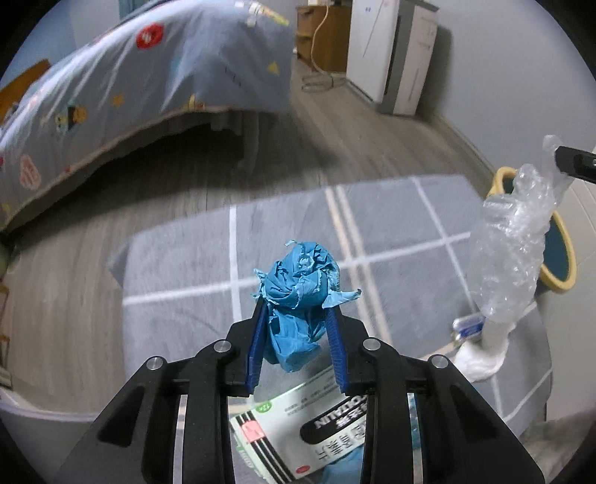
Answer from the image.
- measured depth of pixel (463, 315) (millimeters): 191
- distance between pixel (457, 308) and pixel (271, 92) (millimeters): 561
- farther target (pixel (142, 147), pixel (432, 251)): pixel (142, 147)
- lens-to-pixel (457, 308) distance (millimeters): 196
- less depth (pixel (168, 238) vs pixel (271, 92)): pixel (168, 238)
